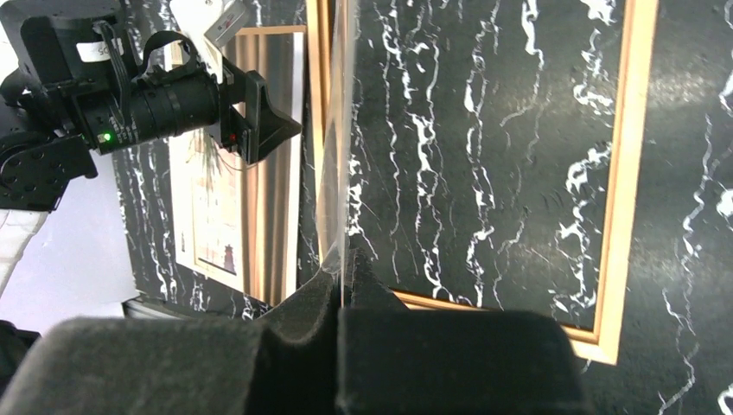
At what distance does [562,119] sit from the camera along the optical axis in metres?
0.338

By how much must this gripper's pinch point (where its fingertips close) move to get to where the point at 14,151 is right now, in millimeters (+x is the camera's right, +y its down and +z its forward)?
(-239, -59, 110)

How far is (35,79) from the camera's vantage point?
0.863ft

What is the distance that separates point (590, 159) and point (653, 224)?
0.243 feet

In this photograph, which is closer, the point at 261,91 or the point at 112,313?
the point at 261,91

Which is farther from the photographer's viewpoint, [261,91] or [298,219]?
[298,219]

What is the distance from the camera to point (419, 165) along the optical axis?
1.376 feet

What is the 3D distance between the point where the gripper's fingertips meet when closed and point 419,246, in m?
0.298

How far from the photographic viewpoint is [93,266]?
811mm

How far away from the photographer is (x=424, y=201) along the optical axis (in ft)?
1.391

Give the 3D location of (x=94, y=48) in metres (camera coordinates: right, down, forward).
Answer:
(-0.198, -0.118, 0.270)

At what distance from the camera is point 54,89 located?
26.8cm

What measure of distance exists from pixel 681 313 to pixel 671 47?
0.219 meters

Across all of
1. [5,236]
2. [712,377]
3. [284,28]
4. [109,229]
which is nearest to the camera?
[5,236]

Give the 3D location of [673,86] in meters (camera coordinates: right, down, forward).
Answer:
(0.243, -0.099, 0.293)

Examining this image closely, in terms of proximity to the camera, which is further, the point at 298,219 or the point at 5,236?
the point at 298,219

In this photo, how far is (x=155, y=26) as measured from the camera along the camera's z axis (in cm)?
62.0

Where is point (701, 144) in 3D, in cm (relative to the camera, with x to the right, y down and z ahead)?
(26.3, -5.2, 29.1)

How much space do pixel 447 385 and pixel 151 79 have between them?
37.6cm

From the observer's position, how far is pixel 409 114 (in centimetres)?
41.5

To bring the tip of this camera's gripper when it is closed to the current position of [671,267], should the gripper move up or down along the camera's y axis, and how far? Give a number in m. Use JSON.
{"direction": "down", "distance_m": 0.030}

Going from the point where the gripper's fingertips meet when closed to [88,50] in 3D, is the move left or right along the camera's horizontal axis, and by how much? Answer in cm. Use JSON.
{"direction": "left", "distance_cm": 19.4}

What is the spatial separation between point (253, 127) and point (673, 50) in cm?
36.3

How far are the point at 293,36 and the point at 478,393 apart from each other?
1.681 feet

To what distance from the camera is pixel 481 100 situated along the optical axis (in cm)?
37.2

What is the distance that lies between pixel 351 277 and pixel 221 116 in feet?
1.010

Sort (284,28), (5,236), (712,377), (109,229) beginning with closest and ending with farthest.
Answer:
1. (5,236)
2. (712,377)
3. (284,28)
4. (109,229)
